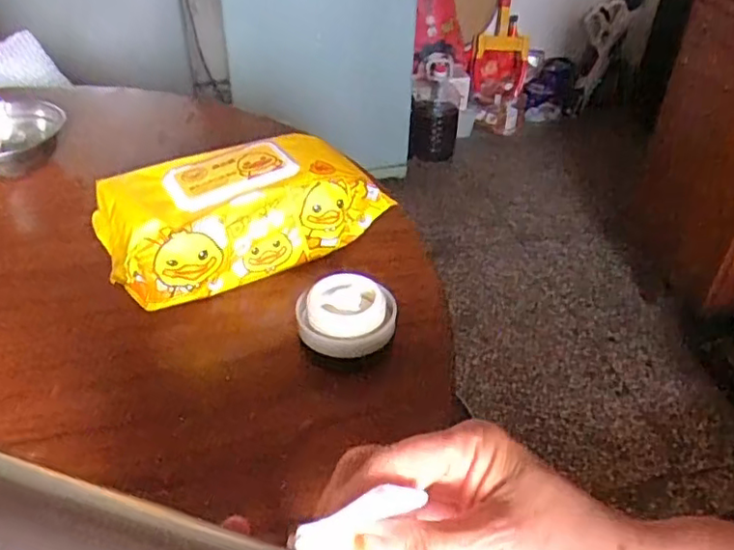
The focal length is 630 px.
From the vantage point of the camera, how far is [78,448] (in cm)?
36.6

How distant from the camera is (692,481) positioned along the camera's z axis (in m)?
1.201

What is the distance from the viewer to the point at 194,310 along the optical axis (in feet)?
1.544

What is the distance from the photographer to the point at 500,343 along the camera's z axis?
4.986ft

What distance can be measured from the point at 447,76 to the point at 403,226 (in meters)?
1.885

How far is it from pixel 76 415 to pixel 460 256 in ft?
4.929

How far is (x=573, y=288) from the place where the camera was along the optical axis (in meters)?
1.714

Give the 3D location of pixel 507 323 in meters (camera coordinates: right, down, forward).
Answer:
(0.352, 0.122, 1.575)

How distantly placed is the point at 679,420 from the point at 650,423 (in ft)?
0.195

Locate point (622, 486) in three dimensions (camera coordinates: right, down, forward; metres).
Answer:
(0.492, 0.408, 1.208)

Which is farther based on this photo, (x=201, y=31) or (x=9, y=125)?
(x=201, y=31)

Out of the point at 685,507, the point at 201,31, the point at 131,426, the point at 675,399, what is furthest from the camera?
the point at 201,31

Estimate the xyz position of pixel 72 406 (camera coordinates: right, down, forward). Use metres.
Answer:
(-0.183, 0.082, 0.391)

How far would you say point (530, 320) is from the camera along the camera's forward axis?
1577 mm

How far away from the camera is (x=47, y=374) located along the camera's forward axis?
40.8cm

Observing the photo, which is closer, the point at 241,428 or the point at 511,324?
the point at 241,428

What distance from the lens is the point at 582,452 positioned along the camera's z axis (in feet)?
4.163

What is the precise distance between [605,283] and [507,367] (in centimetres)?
45.1

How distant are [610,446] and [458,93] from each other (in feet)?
4.791

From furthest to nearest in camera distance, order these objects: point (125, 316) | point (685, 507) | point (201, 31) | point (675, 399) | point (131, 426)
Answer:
point (201, 31)
point (675, 399)
point (685, 507)
point (125, 316)
point (131, 426)

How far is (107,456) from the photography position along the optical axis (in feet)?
1.194

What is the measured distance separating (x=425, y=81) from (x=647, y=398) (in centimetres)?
136.4
